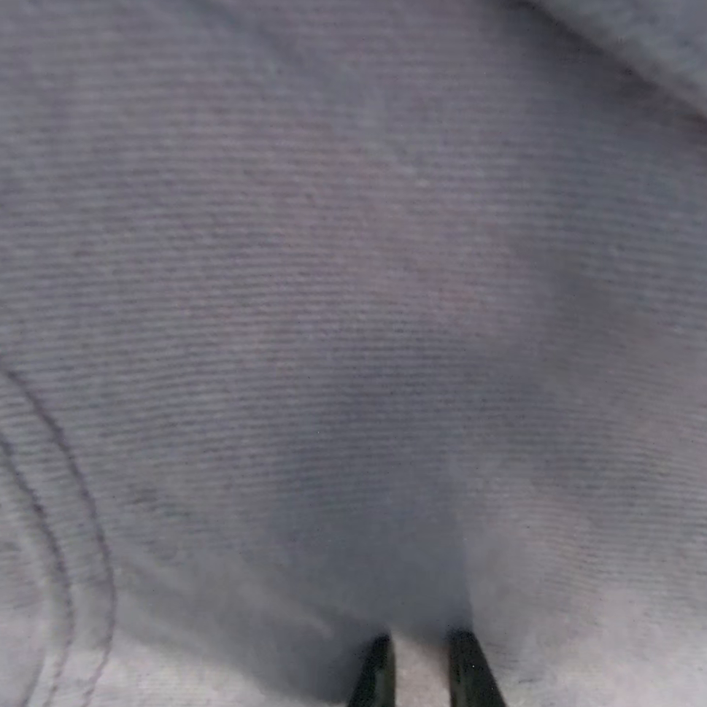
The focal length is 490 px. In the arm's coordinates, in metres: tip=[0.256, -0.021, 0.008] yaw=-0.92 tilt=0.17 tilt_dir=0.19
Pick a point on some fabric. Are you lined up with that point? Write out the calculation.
Fabric: pixel (529, 269)
Going straight down, the gripper lands at: (419, 650)
Offset right in the picture ≈ 0.016 m
Offset up in the picture ≈ 0.068 m
Picture right, in the arm's axes = (cos(yaw), sin(yaw)) = (cos(-0.92), sin(-0.92)) = (0.606, -0.796)
Picture up, in the arm's axes = (-sin(yaw), cos(yaw)) = (0.796, 0.606)
Move = offset right × picture right + offset up × picture up = 0.016 × (0.606, -0.796) + 0.068 × (0.796, 0.606) = (0.064, 0.028) m
Goal = tip + move = (0.256, -0.021) + (0.064, 0.028) = (0.320, 0.007) m
Length of the move = √(0.064² + 0.028²) = 0.070 m
Lined up (within 0.02 m)? 0.070 ≥ 0.02, so no
